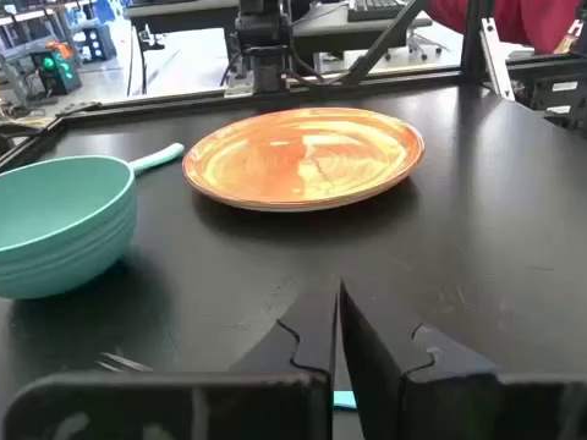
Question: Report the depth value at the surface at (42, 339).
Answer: About 28.5 cm from the camera.

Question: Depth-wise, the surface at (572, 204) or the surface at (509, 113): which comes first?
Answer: The surface at (572, 204), by the look of it.

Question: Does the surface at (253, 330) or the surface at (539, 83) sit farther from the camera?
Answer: That would be the surface at (539, 83).

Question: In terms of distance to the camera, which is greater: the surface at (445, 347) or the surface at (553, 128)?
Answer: It's the surface at (553, 128).

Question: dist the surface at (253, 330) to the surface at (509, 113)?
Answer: It's about 49.9 cm.

